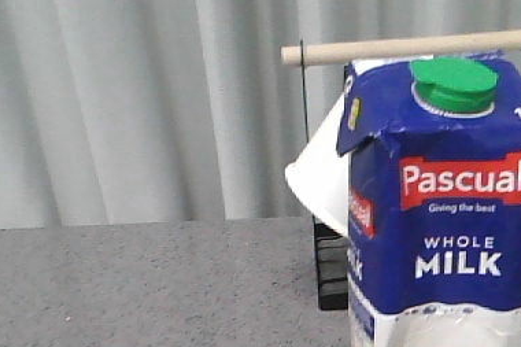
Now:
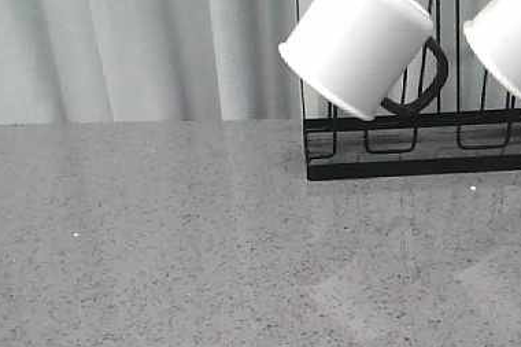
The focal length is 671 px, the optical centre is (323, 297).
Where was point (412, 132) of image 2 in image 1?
hidden
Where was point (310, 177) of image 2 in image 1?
[322, 306]
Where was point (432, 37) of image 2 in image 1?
hidden
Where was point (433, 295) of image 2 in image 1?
out of view
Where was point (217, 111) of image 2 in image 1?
[221, 208]
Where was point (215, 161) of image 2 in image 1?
[218, 280]
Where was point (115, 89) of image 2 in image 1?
[110, 190]
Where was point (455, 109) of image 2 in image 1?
hidden
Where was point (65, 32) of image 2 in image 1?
[54, 132]
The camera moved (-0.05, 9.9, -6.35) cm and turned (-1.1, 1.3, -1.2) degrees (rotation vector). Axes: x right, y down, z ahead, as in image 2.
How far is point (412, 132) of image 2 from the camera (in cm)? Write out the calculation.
Same point in image 1: hidden, so can't triangulate
Depth ~ 65.7 cm
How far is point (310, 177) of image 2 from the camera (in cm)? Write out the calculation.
Same point in image 1: (322, 306)
Lens distortion: small
Corrected for the turn = (322, 306) rotated by (1.1, -1.3, 1.2) degrees = (307, 293)
Shift in y = 293 - 177 = 116 px
Pixels from centre = 293 - 297 = -4 px
Depth = (focal length * move down - pixels from centre * move ahead) / shift = (671 * 9.9 - (-4) * (-6.35)) / 116 = (6642.9 - 25.4) / 116 = 6617.5 / 116 = 57.0 cm
